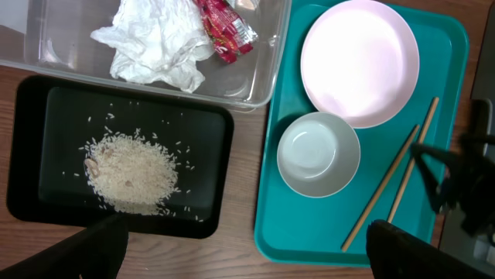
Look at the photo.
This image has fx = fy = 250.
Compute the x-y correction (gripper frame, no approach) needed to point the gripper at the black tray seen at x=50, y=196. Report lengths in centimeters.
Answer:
28.7 centimeters to the left and 15.9 centimeters down
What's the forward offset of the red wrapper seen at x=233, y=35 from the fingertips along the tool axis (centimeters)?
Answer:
29.8 centimeters
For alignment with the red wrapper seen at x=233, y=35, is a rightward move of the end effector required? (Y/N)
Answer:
N
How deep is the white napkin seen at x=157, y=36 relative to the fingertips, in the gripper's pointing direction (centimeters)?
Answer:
28.6 centimeters
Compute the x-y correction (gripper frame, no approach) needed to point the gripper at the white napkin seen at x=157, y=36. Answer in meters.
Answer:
0.121 meters to the left and 0.050 meters up
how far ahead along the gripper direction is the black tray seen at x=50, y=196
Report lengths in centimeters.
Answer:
21.6 centimeters
